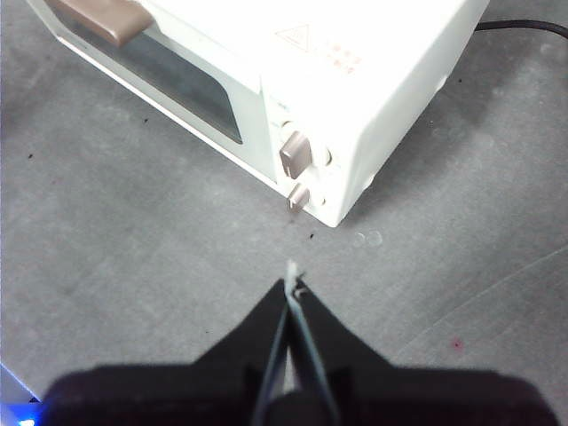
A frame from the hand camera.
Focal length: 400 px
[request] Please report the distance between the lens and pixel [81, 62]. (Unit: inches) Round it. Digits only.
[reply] 18
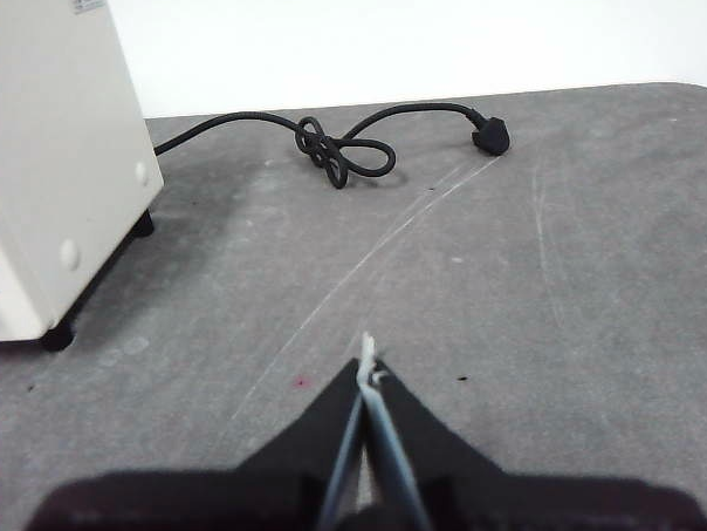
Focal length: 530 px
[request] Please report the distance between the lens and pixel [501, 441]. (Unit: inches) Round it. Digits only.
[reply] 10
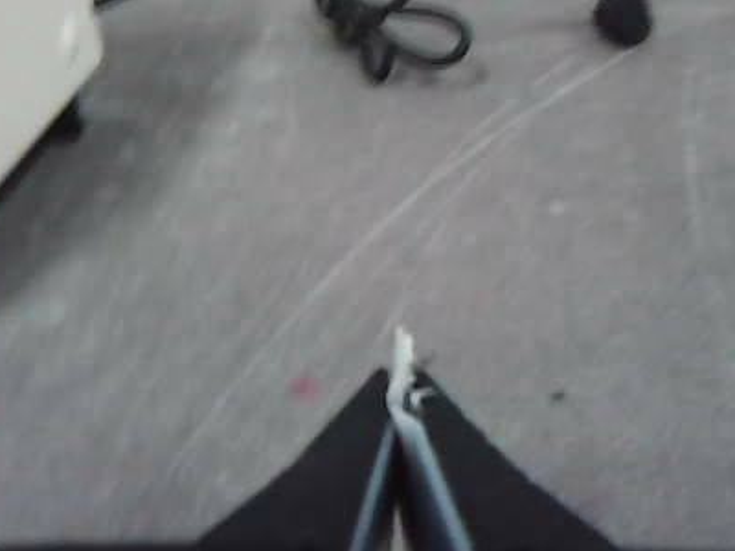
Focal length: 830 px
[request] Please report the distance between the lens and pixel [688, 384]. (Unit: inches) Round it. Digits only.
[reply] 11
